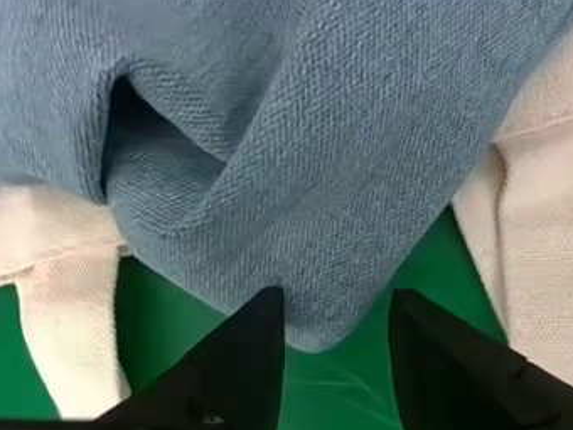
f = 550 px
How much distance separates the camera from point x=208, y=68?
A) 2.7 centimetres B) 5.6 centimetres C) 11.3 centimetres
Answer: C)
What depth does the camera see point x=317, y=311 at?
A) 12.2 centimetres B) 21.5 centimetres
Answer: A)
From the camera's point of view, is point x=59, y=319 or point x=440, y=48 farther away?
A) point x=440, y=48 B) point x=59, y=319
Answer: B)
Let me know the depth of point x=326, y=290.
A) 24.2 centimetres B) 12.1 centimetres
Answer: B)
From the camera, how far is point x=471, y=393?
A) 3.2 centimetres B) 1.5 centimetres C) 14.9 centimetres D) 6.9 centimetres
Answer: D)
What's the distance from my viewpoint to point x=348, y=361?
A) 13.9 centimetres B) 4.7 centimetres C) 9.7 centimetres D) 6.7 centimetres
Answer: A)
